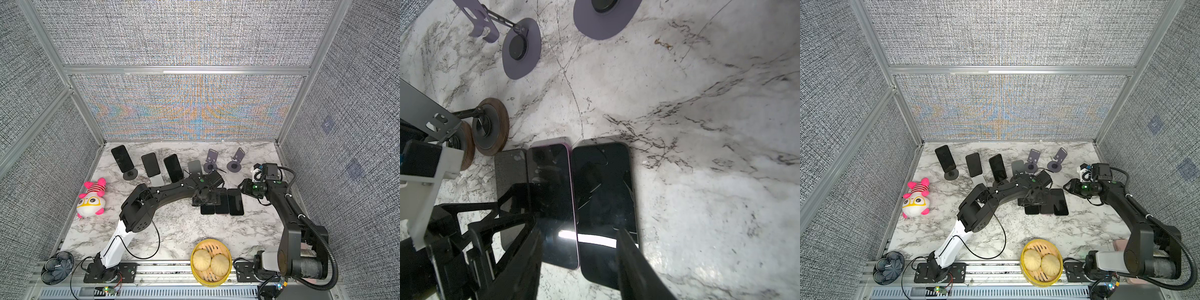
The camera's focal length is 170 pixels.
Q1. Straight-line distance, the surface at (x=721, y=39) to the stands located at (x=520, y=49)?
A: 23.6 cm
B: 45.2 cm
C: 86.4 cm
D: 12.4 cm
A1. A

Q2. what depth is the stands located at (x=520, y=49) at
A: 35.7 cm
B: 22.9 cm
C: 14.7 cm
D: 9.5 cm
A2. B

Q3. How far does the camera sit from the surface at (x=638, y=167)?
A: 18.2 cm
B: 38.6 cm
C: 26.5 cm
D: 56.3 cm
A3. A

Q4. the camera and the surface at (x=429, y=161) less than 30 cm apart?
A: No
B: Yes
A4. B

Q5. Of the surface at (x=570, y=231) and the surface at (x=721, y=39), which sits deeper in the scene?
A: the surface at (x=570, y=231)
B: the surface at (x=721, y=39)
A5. A

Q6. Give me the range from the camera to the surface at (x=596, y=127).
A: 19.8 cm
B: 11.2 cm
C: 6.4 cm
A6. A

